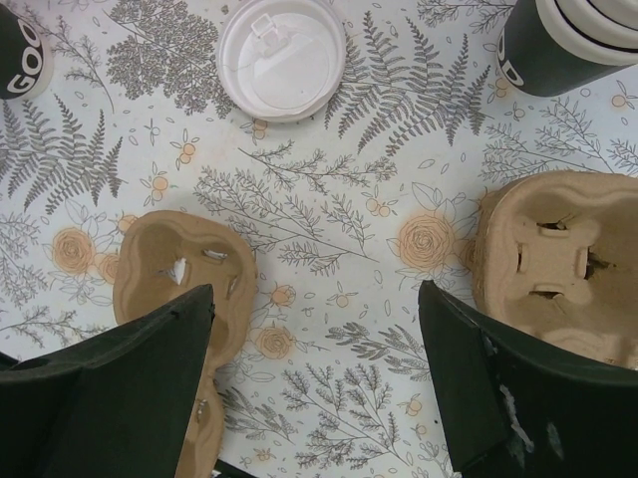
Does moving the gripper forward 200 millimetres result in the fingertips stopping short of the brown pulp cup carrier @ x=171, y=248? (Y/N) N.
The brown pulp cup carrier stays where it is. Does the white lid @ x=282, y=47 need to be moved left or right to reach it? Left.
